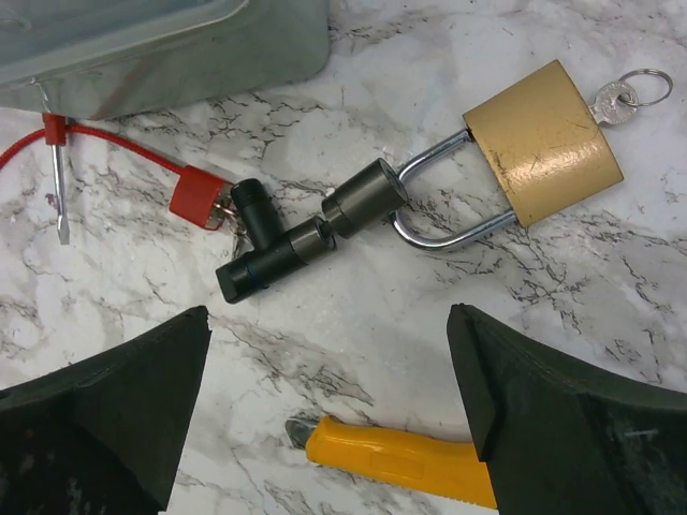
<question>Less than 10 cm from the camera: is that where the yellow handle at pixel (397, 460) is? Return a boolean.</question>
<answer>False</answer>
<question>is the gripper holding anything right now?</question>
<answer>no, its jaws are open and there's nothing gripped between them.</answer>
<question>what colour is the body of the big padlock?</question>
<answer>the big padlock's body is a brassy gold colour.</answer>
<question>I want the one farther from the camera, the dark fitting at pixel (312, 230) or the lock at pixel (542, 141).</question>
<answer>I think the dark fitting.</answer>
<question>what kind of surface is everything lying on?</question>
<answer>it's a white and grey surface with a marble pattern.</answer>
